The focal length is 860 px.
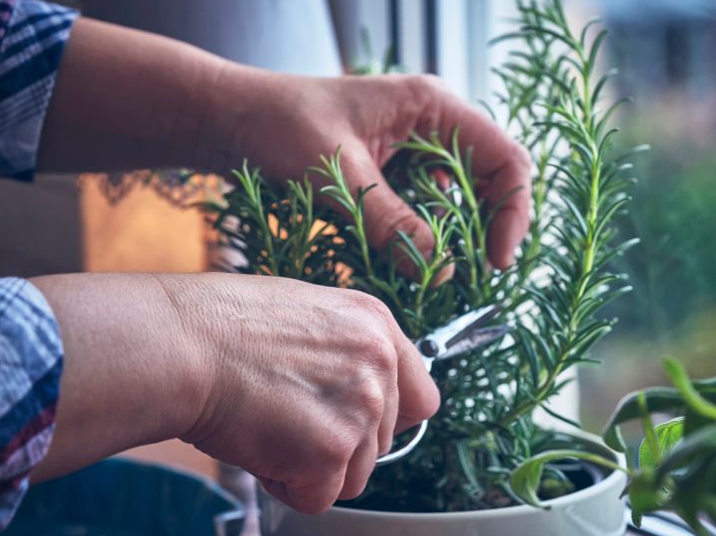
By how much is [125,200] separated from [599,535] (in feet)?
4.52

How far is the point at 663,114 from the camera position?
775 millimetres

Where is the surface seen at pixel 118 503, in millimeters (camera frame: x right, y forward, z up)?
(-218, 784, -215)

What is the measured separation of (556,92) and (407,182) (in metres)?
0.12

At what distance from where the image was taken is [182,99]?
588mm

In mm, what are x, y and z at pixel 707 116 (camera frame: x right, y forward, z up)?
(300, 737, 130)

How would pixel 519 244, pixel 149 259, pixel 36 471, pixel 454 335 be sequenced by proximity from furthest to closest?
pixel 149 259 > pixel 519 244 > pixel 454 335 > pixel 36 471

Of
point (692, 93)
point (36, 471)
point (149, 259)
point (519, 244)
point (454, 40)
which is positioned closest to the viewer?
point (36, 471)

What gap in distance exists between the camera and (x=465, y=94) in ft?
3.50

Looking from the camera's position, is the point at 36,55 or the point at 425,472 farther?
the point at 36,55

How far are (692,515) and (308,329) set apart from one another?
0.20 metres

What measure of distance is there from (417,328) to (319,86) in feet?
0.58

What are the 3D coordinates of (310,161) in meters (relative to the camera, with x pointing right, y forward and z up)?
(-0.03, 0.52, 0.06)

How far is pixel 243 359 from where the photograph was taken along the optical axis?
1.20 ft

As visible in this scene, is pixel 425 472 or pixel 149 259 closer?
pixel 425 472

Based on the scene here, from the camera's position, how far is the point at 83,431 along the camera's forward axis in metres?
0.34

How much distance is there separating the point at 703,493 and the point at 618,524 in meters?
0.26

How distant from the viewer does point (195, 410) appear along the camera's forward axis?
1.17 ft

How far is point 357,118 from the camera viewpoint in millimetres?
528

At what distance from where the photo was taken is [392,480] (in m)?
0.48

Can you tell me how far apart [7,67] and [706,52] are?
22.1 inches

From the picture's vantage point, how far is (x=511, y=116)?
0.56 metres

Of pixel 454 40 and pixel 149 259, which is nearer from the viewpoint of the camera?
pixel 454 40
